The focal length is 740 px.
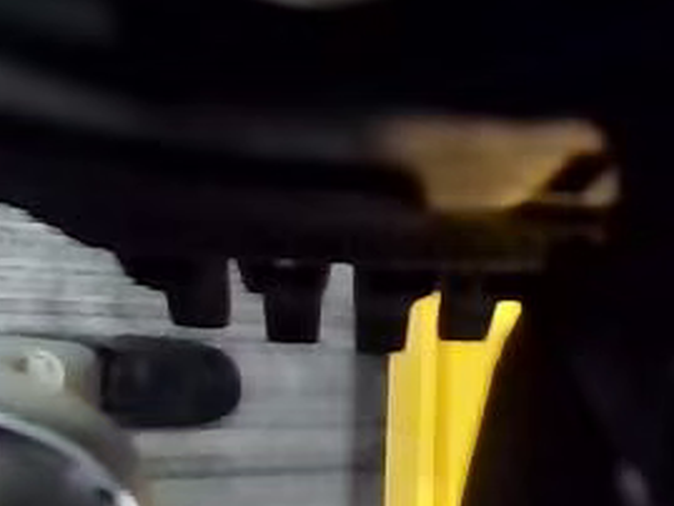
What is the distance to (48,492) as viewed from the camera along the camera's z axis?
6.5 centimetres

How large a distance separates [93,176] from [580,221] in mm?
39

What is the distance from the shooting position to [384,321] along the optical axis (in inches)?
5.31

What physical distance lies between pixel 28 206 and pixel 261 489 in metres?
0.54

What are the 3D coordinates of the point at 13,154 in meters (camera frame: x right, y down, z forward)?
(-0.025, -0.007, 0.060)

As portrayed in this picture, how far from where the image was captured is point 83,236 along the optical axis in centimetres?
8.0

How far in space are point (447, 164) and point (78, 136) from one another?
2.6 cm

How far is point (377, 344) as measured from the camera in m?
0.14

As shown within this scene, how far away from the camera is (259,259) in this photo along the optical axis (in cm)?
7.8

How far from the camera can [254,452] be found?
22.77 inches

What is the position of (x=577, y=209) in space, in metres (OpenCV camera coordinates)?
(0.019, -0.003, 0.058)

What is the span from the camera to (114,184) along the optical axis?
0.06 metres

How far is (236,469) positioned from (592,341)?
1.813ft

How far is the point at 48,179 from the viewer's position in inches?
2.55

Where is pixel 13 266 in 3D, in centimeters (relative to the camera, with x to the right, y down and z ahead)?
(-22.6, 1.1, 53.3)

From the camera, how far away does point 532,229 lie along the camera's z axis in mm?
62
